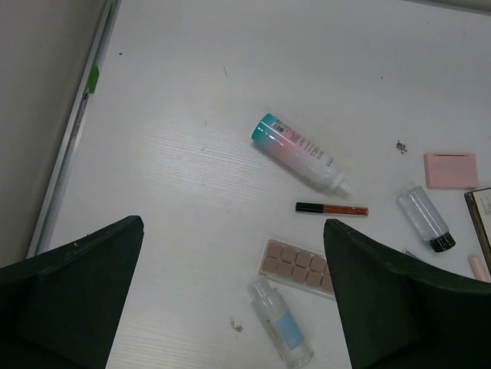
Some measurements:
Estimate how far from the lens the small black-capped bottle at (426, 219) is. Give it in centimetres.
40.7 cm

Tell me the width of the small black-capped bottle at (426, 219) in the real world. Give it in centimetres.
3.5 cm

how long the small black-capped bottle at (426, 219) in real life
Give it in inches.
3.7 in

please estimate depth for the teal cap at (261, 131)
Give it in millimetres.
414 mm

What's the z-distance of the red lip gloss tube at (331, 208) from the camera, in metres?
0.426 m

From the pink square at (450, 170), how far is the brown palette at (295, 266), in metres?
0.275 m

